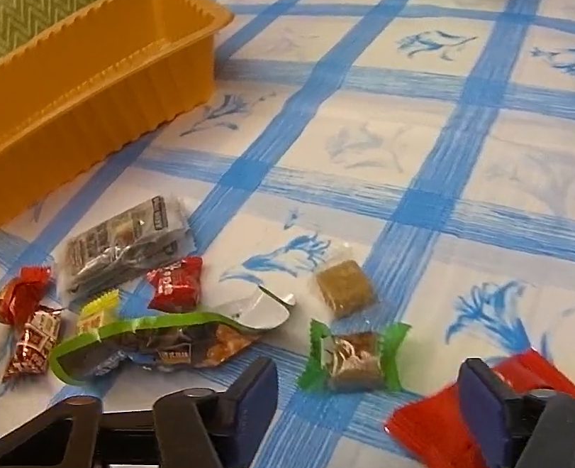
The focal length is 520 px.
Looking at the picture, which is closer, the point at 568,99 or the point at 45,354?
the point at 45,354

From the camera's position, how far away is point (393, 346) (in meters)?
0.20

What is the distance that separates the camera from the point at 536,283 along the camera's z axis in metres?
0.22

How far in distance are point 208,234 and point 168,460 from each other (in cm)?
23.1

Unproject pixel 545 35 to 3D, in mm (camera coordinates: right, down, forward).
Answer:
(192, -154, 349)

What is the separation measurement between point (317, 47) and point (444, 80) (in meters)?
0.12

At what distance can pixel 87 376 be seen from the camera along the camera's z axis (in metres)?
0.23

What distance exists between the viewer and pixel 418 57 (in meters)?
0.37

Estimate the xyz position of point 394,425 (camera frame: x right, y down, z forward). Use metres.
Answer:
(0.038, 0.071, 0.185)

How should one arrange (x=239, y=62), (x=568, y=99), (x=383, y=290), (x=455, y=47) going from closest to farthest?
(x=383, y=290) < (x=568, y=99) < (x=455, y=47) < (x=239, y=62)

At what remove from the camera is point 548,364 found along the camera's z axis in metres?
0.18

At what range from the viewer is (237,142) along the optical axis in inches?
13.99

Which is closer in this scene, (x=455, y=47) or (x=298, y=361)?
(x=298, y=361)

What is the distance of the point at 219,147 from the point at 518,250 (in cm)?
21.0

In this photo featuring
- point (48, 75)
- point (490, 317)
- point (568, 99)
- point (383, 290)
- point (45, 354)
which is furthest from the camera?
point (48, 75)

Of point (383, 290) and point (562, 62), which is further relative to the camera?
point (562, 62)

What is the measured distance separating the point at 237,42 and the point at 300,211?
0.24m

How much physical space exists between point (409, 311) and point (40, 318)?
0.648 ft

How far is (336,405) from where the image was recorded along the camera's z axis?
8.16 inches

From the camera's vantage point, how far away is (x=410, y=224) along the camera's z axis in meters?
0.26

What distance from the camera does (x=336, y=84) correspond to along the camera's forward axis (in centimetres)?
36.9

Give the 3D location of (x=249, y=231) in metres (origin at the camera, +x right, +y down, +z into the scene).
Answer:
(-0.021, -0.001, 0.293)

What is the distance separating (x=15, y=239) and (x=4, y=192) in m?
0.04
